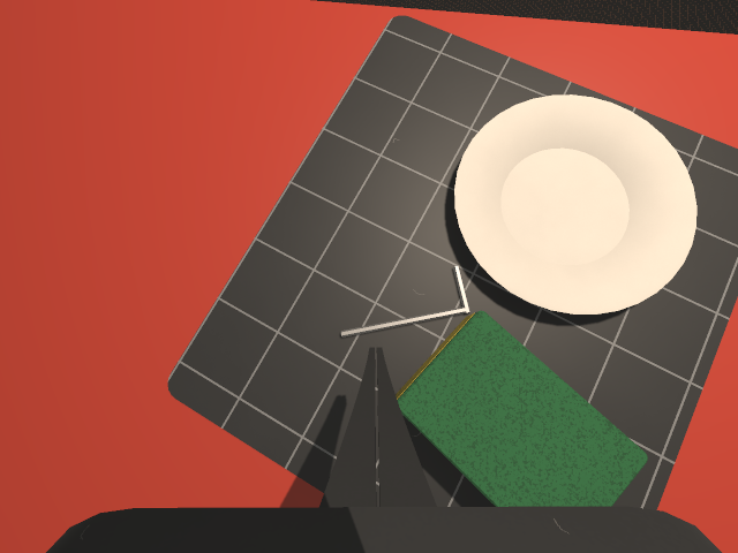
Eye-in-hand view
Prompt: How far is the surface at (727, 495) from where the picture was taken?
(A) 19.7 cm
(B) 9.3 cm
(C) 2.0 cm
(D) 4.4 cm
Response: A

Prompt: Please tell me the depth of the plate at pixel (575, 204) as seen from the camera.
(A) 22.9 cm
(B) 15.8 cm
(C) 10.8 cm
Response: A

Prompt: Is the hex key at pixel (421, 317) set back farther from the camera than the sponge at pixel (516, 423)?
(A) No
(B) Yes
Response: B

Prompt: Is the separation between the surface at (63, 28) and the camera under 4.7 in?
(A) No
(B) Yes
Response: A

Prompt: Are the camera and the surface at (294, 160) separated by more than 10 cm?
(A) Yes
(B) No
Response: A

